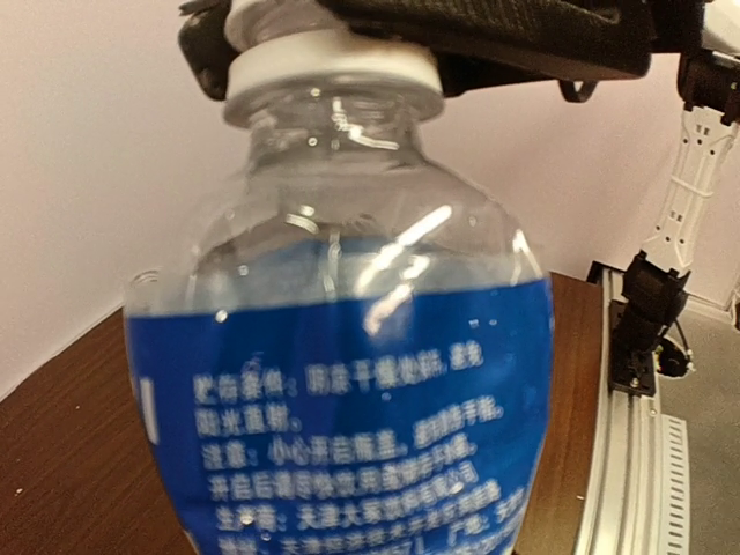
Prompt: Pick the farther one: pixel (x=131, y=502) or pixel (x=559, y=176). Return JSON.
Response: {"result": "pixel (x=559, y=176)"}

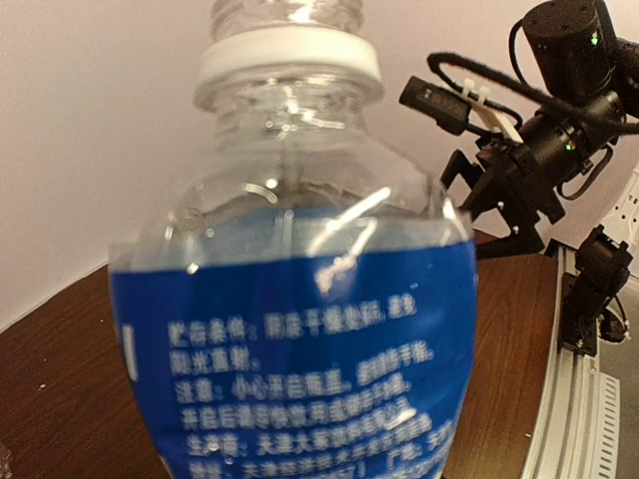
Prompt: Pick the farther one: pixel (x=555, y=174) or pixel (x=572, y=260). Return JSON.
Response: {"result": "pixel (x=572, y=260)"}

